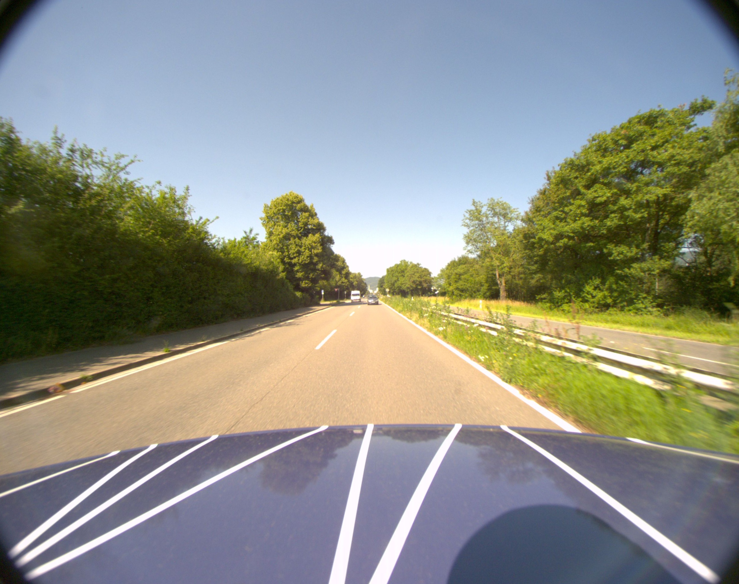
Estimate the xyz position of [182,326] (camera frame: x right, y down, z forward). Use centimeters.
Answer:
(-848, 144, 1169)

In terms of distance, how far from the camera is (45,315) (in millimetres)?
6709

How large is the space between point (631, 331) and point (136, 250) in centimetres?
2065

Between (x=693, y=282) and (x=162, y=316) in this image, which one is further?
(x=693, y=282)

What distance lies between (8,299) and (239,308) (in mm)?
9990

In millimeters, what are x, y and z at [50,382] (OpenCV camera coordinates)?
(-6432, 1759, 5206)

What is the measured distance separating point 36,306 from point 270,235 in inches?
1122

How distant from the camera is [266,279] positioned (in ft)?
69.5

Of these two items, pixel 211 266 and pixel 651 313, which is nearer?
pixel 211 266

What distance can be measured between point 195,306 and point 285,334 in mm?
4978

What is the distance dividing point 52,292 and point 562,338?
16031mm

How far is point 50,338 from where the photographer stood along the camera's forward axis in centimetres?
678

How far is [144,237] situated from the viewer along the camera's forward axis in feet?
31.1

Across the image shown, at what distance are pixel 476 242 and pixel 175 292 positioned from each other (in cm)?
3216

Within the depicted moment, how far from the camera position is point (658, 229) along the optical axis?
53.9 feet

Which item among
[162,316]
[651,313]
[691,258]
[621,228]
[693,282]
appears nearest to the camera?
[162,316]

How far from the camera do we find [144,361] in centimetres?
688

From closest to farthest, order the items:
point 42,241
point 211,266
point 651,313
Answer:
point 42,241, point 211,266, point 651,313

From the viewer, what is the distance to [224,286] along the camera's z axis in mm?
15018

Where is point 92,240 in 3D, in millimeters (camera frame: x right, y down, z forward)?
(-8283, -1614, 7712)

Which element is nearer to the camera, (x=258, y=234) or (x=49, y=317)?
(x=49, y=317)

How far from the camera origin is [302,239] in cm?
3422

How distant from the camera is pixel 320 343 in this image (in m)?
9.01
